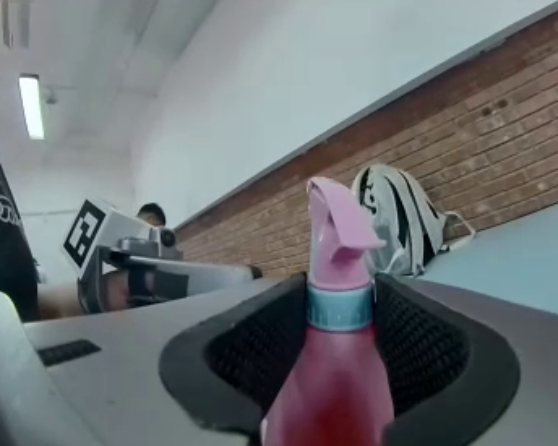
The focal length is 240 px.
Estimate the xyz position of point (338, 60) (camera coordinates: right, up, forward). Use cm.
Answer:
(25.3, 76.2, 96.6)

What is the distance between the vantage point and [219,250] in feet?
7.77

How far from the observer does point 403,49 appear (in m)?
0.73

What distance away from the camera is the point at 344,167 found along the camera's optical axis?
1221 mm

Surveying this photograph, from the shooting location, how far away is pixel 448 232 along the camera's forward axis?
0.90 m

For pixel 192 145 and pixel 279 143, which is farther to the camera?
pixel 192 145

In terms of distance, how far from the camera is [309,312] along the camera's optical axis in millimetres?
120

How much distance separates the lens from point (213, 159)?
6.302 feet

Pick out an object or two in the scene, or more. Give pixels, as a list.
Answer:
- spray bottle [328, 415]

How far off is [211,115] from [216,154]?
0.32 meters

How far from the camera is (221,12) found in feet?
5.33

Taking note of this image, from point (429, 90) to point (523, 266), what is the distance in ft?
2.64

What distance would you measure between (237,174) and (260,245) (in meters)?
0.55

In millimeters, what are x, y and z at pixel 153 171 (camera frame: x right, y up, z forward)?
(-1658, 603, 3140)

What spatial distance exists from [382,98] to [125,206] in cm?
427.9

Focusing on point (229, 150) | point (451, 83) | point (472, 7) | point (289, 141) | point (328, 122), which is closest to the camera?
point (472, 7)

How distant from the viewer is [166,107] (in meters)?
2.60

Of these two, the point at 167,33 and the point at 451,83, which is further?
the point at 167,33
